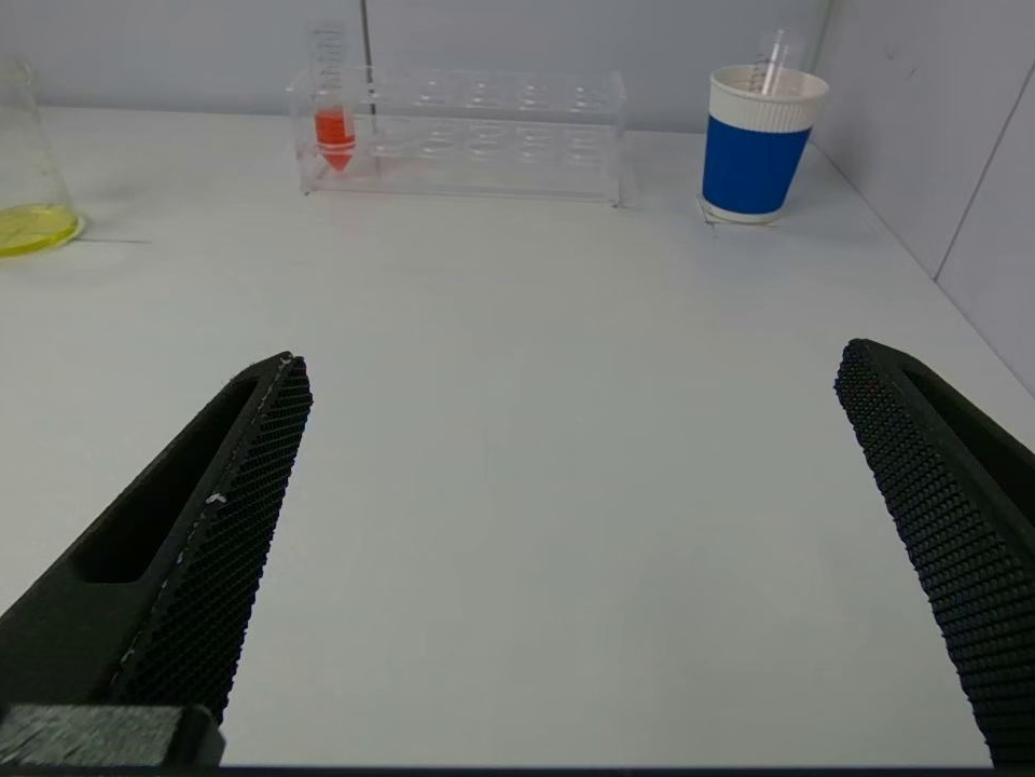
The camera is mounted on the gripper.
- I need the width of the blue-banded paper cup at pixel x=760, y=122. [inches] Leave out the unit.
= 2.5
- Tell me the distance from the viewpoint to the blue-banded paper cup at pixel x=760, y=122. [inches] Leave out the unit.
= 17.8
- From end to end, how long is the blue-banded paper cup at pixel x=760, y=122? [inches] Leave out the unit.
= 3.5
